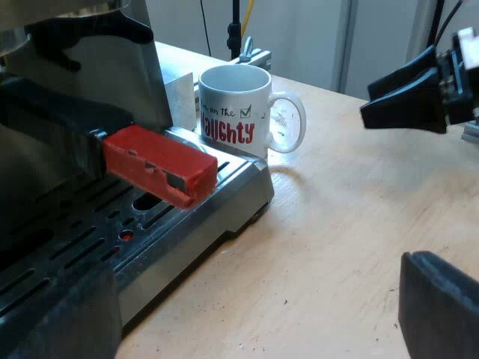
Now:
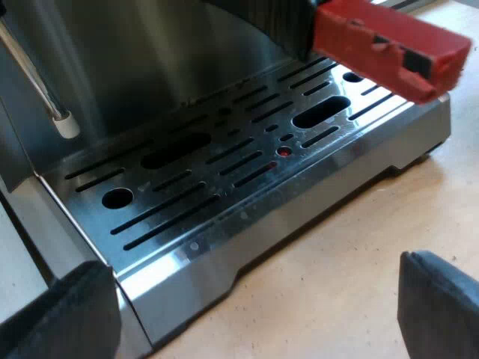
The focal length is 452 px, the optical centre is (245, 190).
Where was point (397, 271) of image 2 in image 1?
[240, 324]
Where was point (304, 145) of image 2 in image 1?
[144, 226]
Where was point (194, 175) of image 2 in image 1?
[38, 273]
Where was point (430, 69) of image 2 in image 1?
[185, 186]
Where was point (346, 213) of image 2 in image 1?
[194, 279]
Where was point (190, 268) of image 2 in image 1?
out of view
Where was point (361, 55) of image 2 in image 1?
[140, 176]
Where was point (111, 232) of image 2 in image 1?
out of view
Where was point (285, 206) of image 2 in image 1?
[131, 287]
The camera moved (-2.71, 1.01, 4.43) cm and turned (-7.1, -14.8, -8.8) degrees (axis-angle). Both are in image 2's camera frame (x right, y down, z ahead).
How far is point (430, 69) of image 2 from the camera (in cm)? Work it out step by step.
In image 1: (185, 186)
Lens distortion: small
Corrected for the turn = (185, 186) rotated by (7.1, 14.8, 8.8) degrees = (308, 129)
Shift in x = 308 - 430 = -122 px
Pixels from centre = 308 - 245 = 63 px
Depth = (focal length * move right - pixels from centre * move ahead) / shift = (452 * (-2.71) - 63 * 4.43) / (-122) = (-1224.92 - 279.09) / (-122) = -1504.01 / (-122) = 12.3 cm
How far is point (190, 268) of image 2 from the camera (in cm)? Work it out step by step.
In image 1: out of view, so can't triangulate
Depth ≈ 25.1 cm
